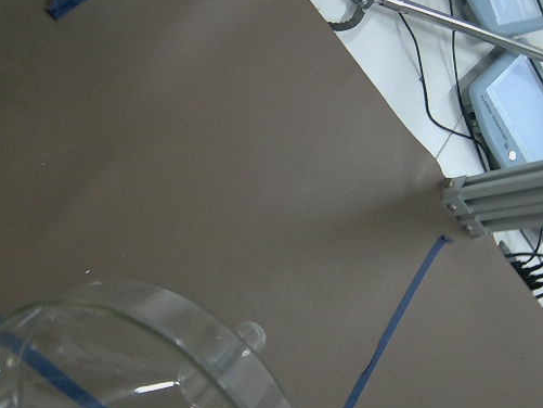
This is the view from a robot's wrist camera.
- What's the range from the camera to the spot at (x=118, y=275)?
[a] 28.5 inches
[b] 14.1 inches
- b
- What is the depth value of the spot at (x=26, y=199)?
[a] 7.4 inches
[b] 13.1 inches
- b
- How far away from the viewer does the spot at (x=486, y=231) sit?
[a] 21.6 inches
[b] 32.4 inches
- a
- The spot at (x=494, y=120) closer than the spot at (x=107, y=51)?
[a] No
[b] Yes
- a
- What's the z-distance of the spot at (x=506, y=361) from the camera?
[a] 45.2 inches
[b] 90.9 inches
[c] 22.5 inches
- c
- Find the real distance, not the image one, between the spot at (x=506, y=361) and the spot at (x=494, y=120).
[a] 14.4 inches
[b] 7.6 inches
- a
